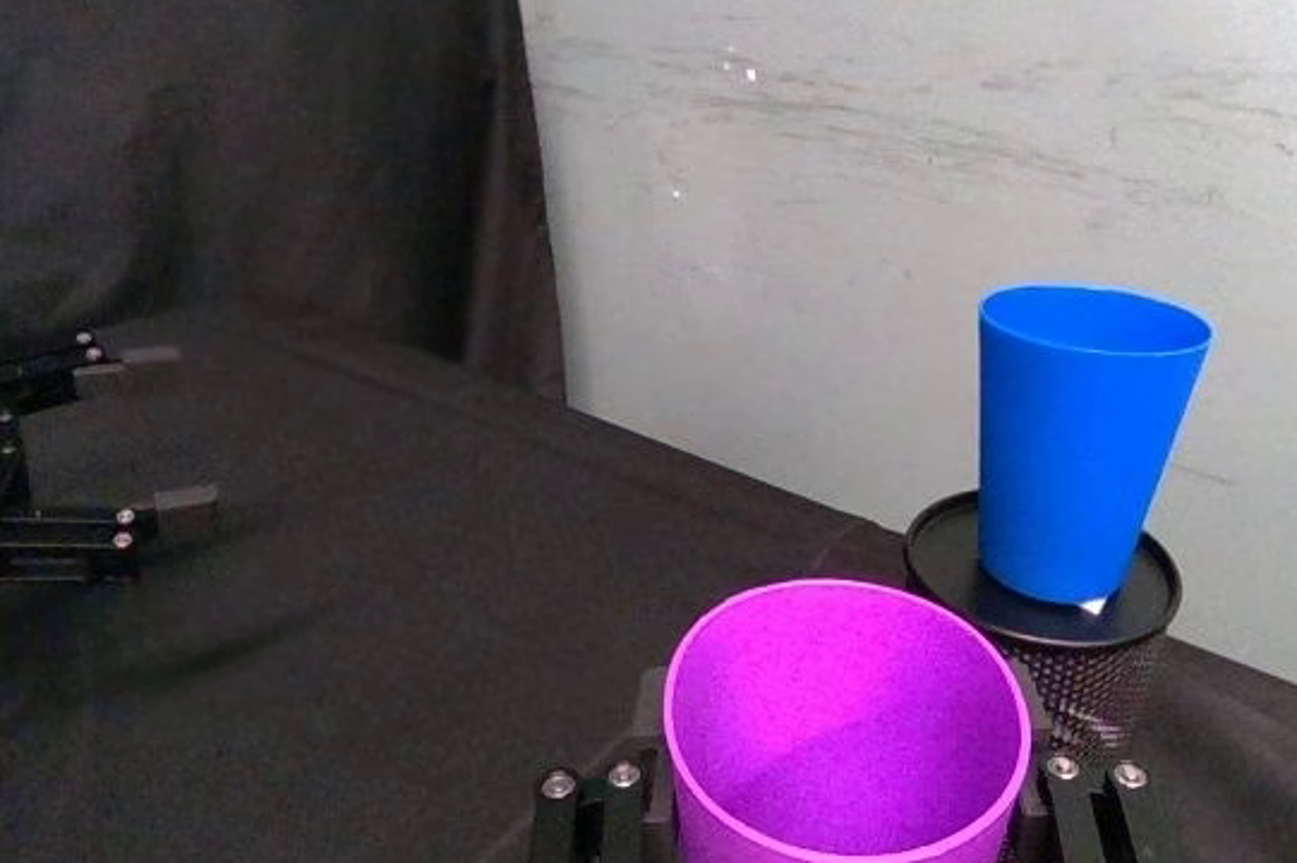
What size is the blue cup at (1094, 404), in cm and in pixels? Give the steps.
Real size ≈ 9.4 cm
Opposite edges: (1092, 600), (1096, 289)
Size in pixels = √((1096 - 1092)² + (600 - 289)²) = 311 px
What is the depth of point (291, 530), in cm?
47.2
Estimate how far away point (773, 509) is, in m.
0.51
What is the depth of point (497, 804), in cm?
32.0
